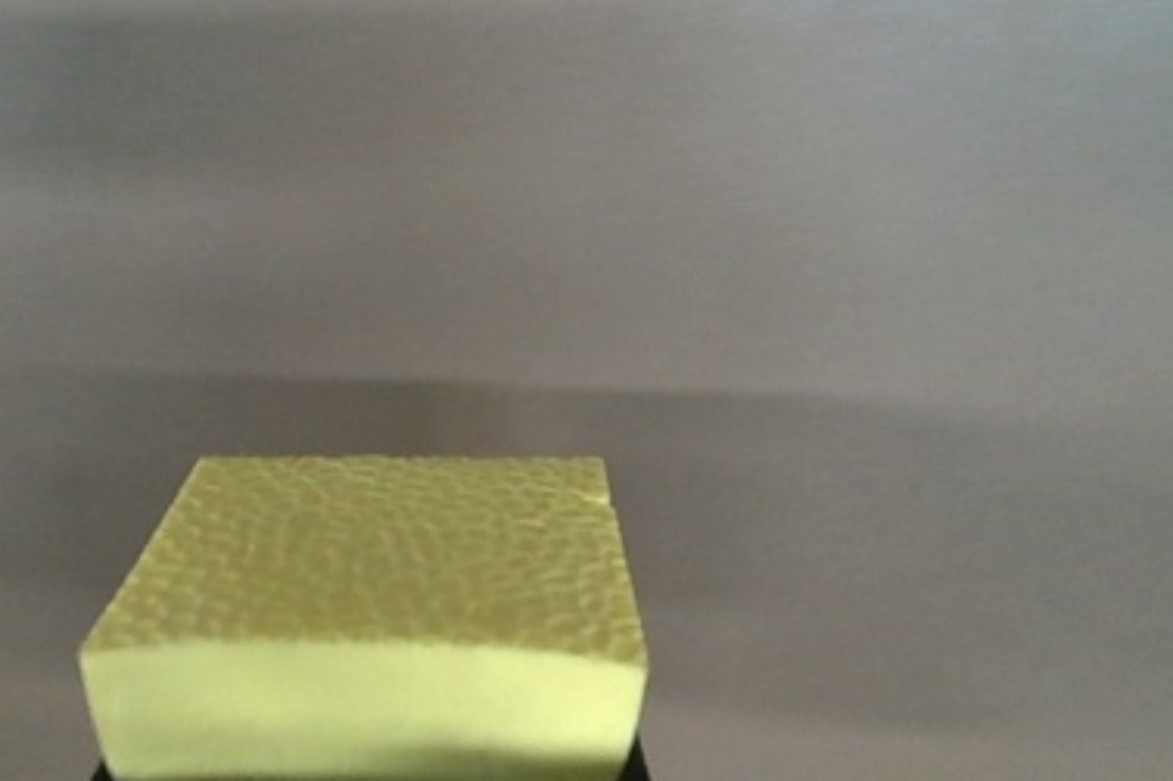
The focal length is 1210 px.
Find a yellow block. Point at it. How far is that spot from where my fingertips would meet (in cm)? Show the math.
Where the fingertips would meet: at (382, 738), depth ~ 16.4 cm
Yellow block: at (368, 667), depth ~ 12.1 cm
Ahead = object depth - fingertip depth = 12.1 - 16.4 = -4.3 cm
Right of the fingertips ~ 0.1 cm
Down from the fingertips ~ -2.3 cm
Total distance = sqrt(ahead**2 + right**2 + down**2) = sqrt((-4.3)**2 + 0.1**2 + (-2.3)**2) = 4.9 cm
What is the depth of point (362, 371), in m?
0.24
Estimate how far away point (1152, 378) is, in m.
0.22
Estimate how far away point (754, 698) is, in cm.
24.6
